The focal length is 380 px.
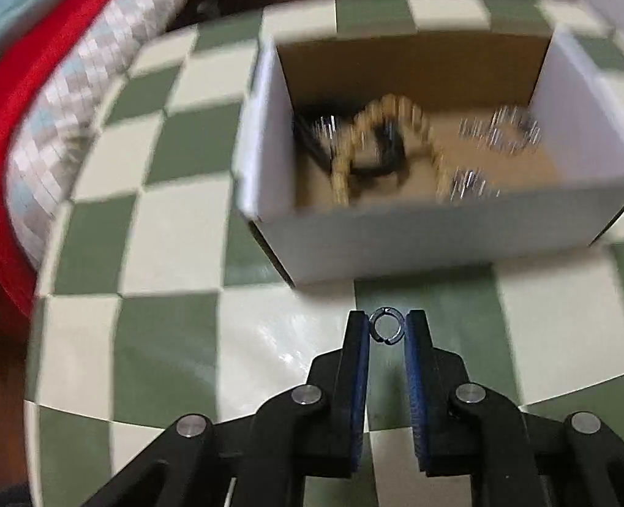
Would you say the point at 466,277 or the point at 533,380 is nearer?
the point at 533,380

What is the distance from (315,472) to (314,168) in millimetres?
188

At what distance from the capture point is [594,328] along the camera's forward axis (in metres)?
0.15

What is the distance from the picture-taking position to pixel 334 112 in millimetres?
232

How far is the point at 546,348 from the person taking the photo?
158mm

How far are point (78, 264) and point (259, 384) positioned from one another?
6.40 inches

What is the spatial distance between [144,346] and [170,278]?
44 mm

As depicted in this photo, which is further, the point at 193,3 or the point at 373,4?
the point at 193,3

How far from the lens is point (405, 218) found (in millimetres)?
139

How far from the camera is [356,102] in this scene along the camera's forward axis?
226mm

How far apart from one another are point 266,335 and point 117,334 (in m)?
0.10

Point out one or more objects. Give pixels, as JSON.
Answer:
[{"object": "ring", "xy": [387, 325]}]

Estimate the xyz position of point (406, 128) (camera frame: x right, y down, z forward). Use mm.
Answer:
(60, -82, 230)

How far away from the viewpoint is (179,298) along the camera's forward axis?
0.21m

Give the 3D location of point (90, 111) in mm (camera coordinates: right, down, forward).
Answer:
(-259, -149, 350)

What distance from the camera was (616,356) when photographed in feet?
0.47

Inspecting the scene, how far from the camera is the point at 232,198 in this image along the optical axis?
0.23 m
